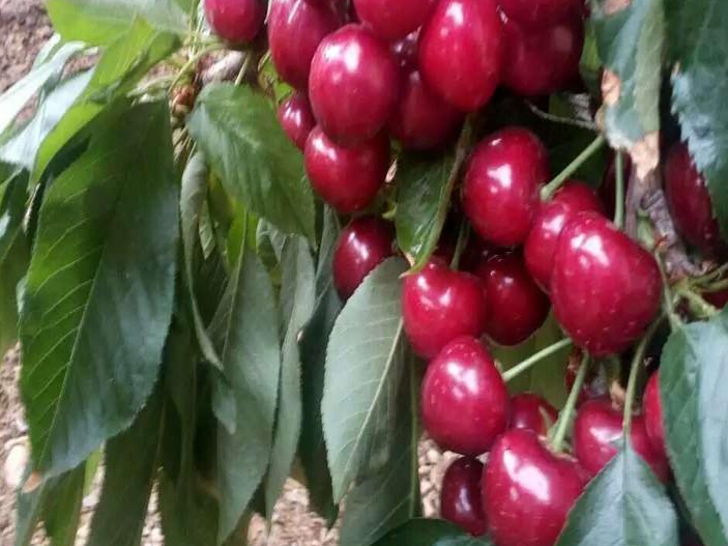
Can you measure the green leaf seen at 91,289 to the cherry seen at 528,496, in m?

approximately 0.117 meters

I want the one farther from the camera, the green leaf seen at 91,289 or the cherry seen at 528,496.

the green leaf

